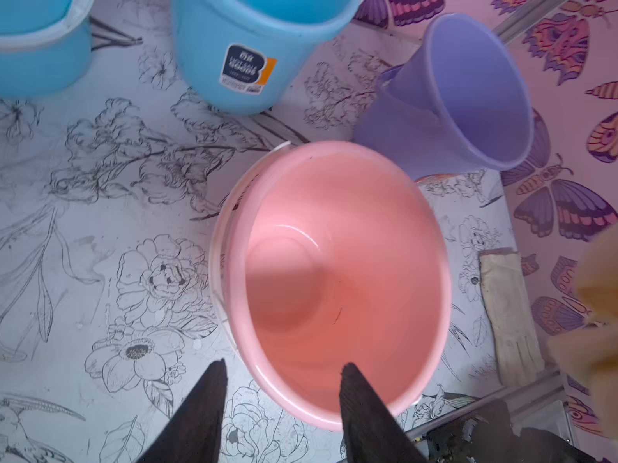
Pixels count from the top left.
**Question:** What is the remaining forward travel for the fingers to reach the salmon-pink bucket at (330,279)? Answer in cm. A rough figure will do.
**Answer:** Along where the gripper points, the separation between its tips and the salmon-pink bucket at (330,279) is 24 cm.

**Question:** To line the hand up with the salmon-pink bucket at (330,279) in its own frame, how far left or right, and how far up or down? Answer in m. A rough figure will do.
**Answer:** The alignment correction needed for the salmon-pink bucket at (330,279) in gripper coordinates is 0.06 m to the right and 0.14 m down.

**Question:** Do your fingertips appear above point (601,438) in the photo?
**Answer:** Yes.

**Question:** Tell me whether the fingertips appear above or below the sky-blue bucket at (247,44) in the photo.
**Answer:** The fingertips appear below the sky-blue bucket at (247,44) in the photo.

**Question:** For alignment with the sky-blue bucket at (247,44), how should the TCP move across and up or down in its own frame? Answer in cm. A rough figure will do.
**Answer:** To line the gripper up with the sky-blue bucket at (247,44) in its own frame, it should move 4 cm to the left and 12 cm up.

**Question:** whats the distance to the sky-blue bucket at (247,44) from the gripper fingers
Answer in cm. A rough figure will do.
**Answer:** The distance separating the sky-blue bucket at (247,44) from the fingertips is 26 cm.

